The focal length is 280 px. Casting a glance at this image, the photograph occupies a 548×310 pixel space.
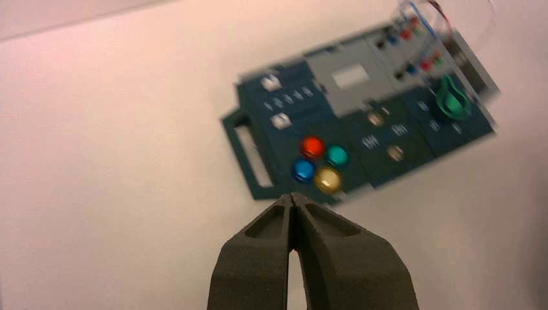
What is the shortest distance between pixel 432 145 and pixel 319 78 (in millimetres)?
179

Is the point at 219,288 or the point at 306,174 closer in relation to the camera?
the point at 219,288

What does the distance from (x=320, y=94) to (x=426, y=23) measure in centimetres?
20.9

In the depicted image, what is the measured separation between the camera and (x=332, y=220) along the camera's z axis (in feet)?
0.331

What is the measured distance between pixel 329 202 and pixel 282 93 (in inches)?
6.35

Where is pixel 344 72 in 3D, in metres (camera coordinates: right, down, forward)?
(0.103, -0.124, 0.405)

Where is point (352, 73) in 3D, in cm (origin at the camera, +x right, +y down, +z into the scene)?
(11.5, -12.1, 40.5)

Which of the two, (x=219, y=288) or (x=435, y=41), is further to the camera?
(x=435, y=41)

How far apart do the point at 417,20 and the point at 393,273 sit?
47.8 centimetres

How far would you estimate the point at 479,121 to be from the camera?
390 mm

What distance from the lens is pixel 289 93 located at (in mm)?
390

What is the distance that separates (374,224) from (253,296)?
0.321 metres

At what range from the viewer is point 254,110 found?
14.94 inches

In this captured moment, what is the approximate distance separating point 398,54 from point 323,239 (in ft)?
1.355

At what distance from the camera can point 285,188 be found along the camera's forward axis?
0.353m

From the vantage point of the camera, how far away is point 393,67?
1.345ft

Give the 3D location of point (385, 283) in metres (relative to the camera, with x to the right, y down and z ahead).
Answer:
(0.028, 0.031, 0.069)

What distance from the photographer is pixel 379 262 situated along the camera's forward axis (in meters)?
0.073

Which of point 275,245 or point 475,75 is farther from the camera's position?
point 475,75

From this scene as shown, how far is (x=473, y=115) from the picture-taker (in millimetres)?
392

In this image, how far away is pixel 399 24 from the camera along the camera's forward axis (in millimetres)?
429
